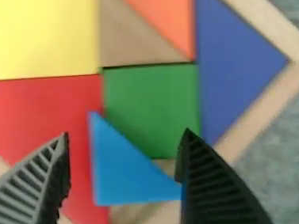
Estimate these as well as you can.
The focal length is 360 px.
How far off is the large red triangle located at [24, 118] from whoever took this picture? No need to be exact. Answer in a sentence. -> It's about 0.13 meters away.
Is the green square located at [150, 103]'s width bigger than 0.02 meters? -> Yes
what's the real distance the green square located at [150, 103] to the large red triangle located at [24, 118]
No need to be exact. Tell me briefly. -> Estimated: 0.05 meters.
